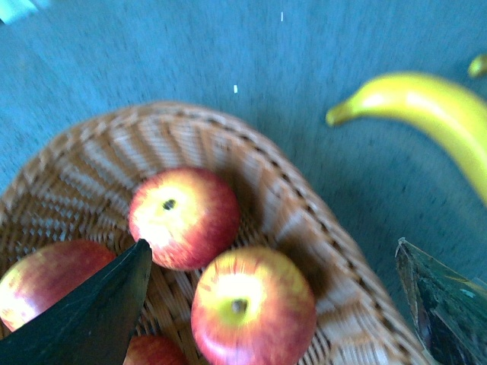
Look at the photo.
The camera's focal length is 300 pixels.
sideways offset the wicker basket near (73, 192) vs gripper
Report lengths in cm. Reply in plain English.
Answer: The sideways correction needed to align the end effector with the wicker basket near (73, 192) is 14.4 cm to the left.
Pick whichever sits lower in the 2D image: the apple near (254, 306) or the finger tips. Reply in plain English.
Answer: In the 2D image, the apple near (254, 306) appears lower than the finger tips.
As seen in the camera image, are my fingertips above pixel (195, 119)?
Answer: No.
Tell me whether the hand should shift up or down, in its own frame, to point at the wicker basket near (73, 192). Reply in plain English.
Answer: To aim directly at the wicker basket near (73, 192), the end effector must shift, in its own frame, down.
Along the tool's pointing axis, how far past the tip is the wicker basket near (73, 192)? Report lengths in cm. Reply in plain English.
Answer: The axial distance from the jaws to the wicker basket near (73, 192) is 12.9 cm.
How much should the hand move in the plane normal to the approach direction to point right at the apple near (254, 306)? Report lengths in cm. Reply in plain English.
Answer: To line the gripper up with the apple near (254, 306) in its own frame, it should move 0.3 cm to the left and 6.1 cm down.
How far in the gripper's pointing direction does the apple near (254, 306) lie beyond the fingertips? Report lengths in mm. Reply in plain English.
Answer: For the fingertips to be even with the apple near (254, 306), the arm must advance 27 mm.
